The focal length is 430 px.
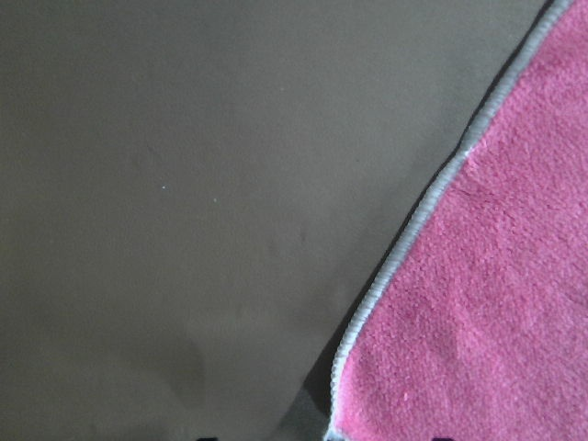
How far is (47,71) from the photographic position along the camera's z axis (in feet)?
0.541

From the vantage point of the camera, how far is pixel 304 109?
0.572ft

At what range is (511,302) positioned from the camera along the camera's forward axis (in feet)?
0.595

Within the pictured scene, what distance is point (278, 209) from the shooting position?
6.88 inches

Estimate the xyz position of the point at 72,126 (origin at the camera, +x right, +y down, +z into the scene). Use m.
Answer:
(-0.087, -0.038, 0.166)

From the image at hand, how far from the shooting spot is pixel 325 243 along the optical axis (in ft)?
0.580

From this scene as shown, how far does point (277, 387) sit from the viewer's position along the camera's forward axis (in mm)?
176

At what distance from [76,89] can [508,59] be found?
17.7cm

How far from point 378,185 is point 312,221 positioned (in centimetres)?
3.2

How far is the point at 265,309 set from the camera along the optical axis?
0.175m

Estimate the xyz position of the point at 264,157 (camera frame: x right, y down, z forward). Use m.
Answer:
(-0.012, -0.027, 0.174)

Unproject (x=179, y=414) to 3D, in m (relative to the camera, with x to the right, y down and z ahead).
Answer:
(-0.047, 0.078, 0.173)

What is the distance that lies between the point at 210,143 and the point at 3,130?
0.079 metres

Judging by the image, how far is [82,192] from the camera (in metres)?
0.167

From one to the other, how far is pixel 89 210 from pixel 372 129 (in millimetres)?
118

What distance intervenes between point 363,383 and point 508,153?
11.5 centimetres

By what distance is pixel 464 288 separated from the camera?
0.180 m

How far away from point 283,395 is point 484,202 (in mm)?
117
